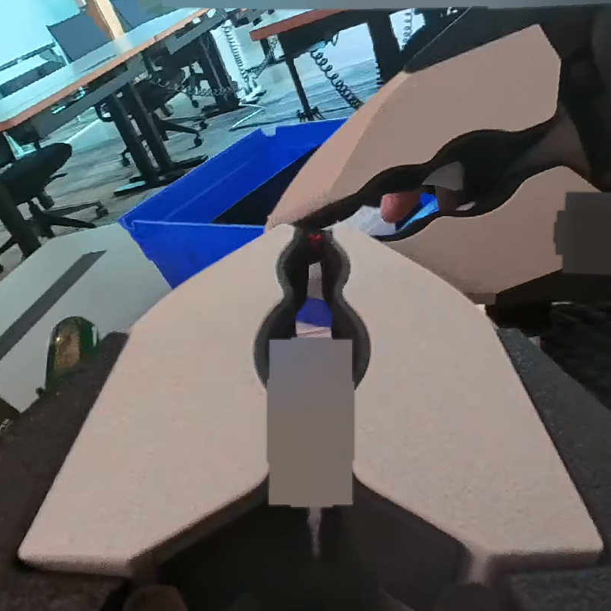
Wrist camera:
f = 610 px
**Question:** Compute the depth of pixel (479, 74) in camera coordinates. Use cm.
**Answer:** 15.5

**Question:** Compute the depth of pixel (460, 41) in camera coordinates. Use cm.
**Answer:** 15.5

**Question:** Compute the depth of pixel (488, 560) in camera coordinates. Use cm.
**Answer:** 6.5

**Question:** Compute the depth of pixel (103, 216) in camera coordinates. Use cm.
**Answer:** 343.5

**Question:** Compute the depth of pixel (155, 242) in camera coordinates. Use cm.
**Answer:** 58.3

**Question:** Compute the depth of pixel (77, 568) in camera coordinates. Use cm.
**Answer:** 6.5

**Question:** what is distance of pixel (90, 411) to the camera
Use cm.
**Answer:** 8.3

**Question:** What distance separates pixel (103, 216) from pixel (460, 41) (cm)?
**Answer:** 351.3

